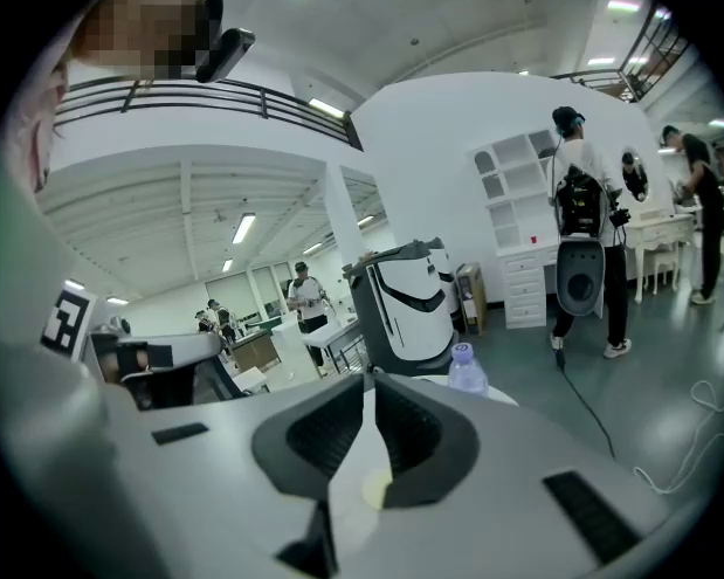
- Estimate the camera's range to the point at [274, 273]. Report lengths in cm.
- Maybe 510.2 centimetres.
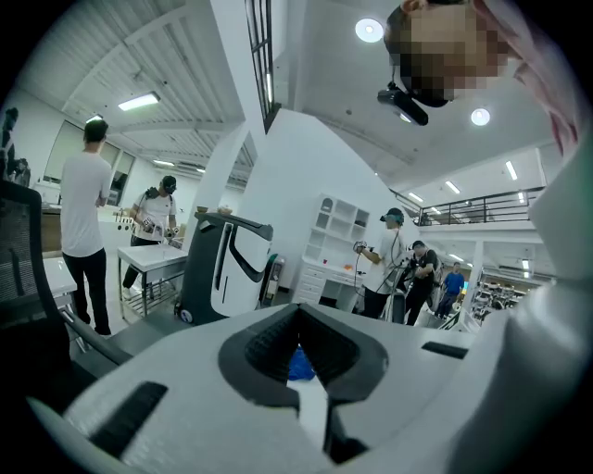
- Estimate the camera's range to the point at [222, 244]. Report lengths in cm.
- Maybe 101.2 centimetres.
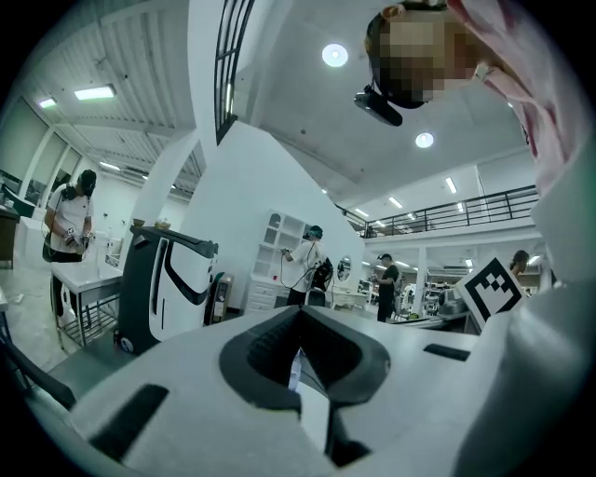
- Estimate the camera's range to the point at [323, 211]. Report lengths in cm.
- Maybe 299.1 centimetres.
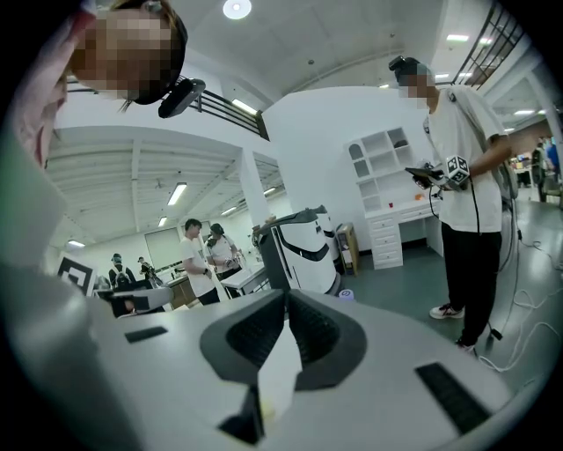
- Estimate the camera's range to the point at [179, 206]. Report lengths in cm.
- Maybe 369.2 centimetres.
